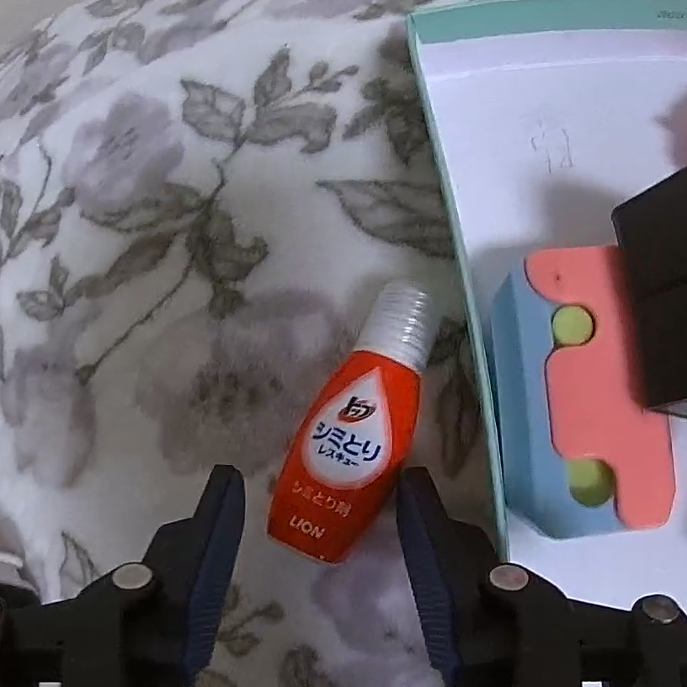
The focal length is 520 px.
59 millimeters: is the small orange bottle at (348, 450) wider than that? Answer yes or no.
No.
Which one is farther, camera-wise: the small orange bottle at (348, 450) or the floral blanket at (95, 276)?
The floral blanket.
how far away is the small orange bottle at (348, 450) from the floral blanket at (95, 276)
12.6 centimeters.
